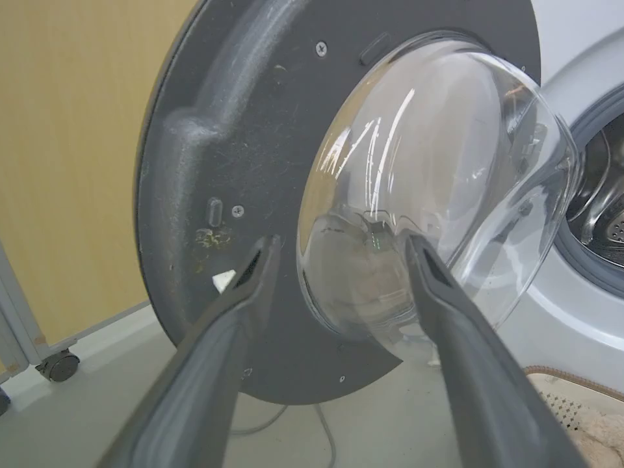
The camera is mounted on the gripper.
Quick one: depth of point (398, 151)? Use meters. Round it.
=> About 0.21 m.
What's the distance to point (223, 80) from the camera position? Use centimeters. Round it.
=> About 18 cm.
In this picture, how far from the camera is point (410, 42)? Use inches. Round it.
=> About 9 in.
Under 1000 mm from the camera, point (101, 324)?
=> Yes.
